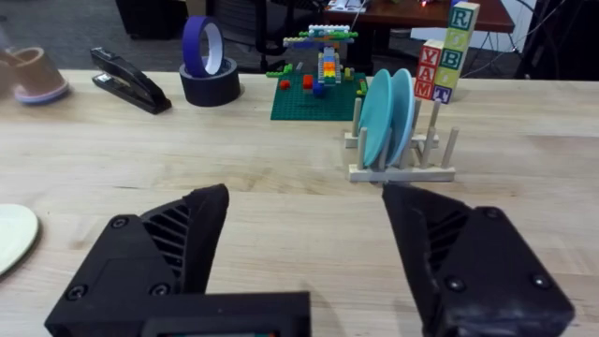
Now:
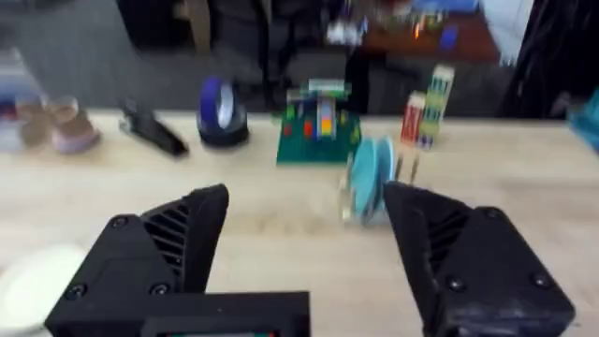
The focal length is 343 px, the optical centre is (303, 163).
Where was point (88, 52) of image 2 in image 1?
[81, 37]
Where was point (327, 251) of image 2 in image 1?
[330, 209]
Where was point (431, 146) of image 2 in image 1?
[450, 98]
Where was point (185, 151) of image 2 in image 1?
[167, 105]
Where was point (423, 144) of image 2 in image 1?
[440, 95]
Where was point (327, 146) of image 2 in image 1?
[329, 100]
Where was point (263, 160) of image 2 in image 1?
[256, 115]
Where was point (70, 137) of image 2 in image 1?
[34, 87]
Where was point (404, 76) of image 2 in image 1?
[406, 62]
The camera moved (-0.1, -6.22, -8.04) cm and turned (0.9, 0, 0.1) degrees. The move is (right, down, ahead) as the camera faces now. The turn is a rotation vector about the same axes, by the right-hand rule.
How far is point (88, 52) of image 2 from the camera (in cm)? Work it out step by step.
Match in image 1: (81, 37)
Lens distortion: small
Corrected for the turn = (81, 37) rotated by (-0.9, 0, -0.1) degrees = (82, 43)
Parallax in y = 43 − 52 = -9 px, too small to triangulate
Estimated depth ≈ 334.0 cm
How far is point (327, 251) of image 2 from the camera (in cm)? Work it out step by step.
Match in image 1: (330, 209)
Lens distortion: small
Corrected for the turn = (330, 209) rotated by (-0.9, 0, -0.1) degrees = (330, 214)
Parallax in y = 214 − 251 = -37 px
Pixels from centre = 214 − 163 = 51 px
Depth = (focal length × move down − pixels from centre × move ahead) ÷ parallax = (343 × (-6.22) − 51 × (-8.04)) ÷ (-37) = (-2133.46 − (-410.04)) ÷ (-37) = -1723.42 ÷ (-37) = 46.6 cm
